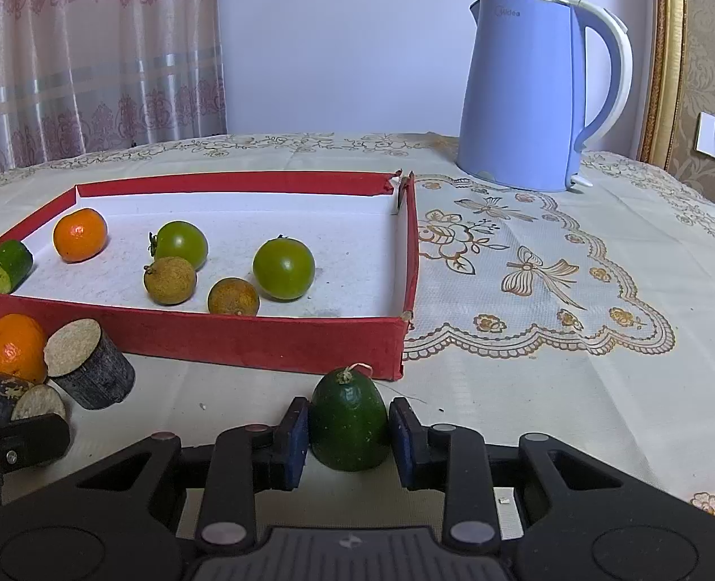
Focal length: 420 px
**Estimate how far pixel <693, 309> lies from pixel <346, 454> in the physical scene. Answer in centimetres. Round it. Tell me briefly.**
Around 29cm.

**What depth does the camera see pixel <346, 454> at (centimetres)? Round it. Tell me briefly.**
Looks like 13cm.

**depth check: pixel <693, 309> beyond pixel <429, 404>? (yes/no)**
yes

**Can you tell if pixel <223, 225> is more than 50cm away from the camera? (yes/no)**
no

**Estimate the real-world distance between pixel <319, 62> and pixel <223, 225>. Answer in centimetres. Round it. Tell me briefly.**
I get 98cm.

**Work out which of pixel <319, 62> and pixel <393, 257> is closer to the camera. Tell me briefly.**
Pixel <393, 257>, it seems.

**Depth estimate for pixel <706, 283>, please. Answer in centimetres. Round it. Tell me briefly.**
It's roughly 28cm from the lens.

**Please determine how far apart pixel <706, 283> and pixel <393, 257> are. Answer in centimetres. Round it. Tell me briefly.**
Close to 29cm.

